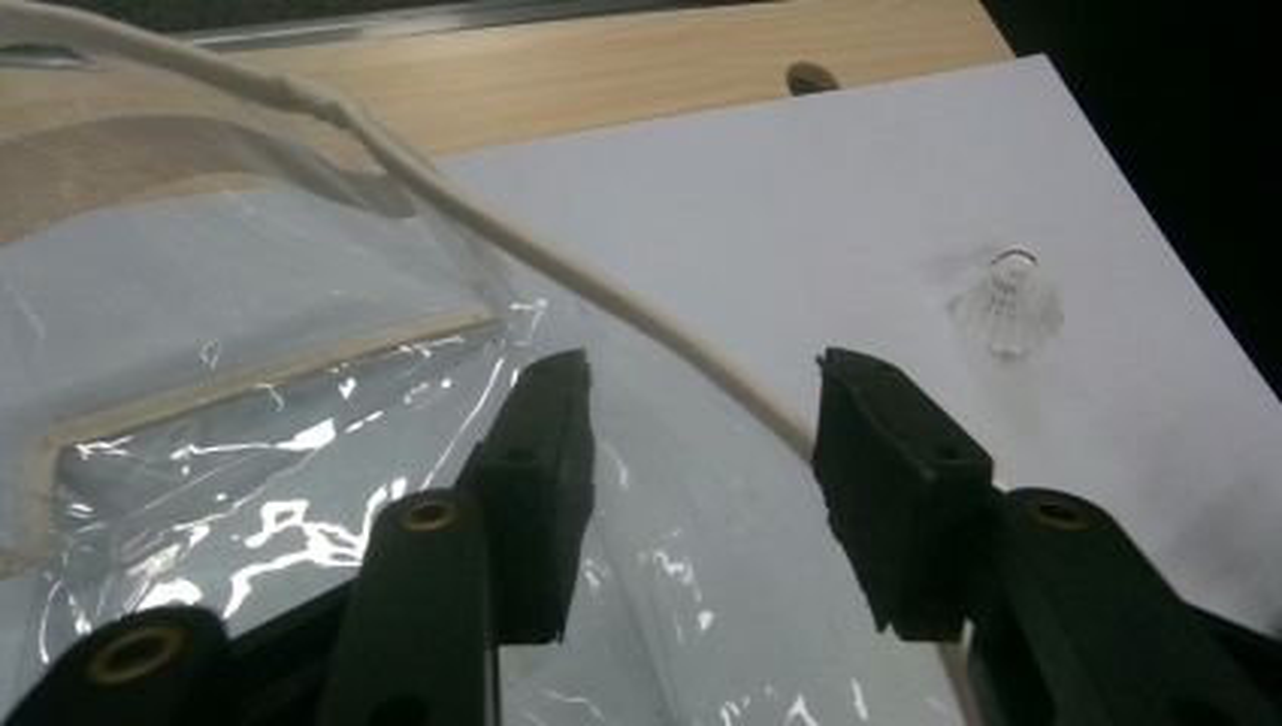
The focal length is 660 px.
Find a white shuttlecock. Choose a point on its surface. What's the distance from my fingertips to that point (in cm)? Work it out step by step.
Where the fingertips would meet: pixel (697, 406), depth ≈ 11.4 cm
White shuttlecock: pixel (1008, 313), depth ≈ 45.0 cm
Ahead = object depth - fingertip depth = 45.0 - 11.4 = 33.6 cm
Right of the fingertips ≈ 24.3 cm
Down from the fingertips ≈ -4.2 cm
Total distance = √(ahead² + right² + down²) = √(33.6² + 24.3² + (-4.2)²) = 41.7 cm
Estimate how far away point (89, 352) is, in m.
0.276
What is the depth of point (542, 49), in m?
0.429
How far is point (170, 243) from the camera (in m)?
0.300
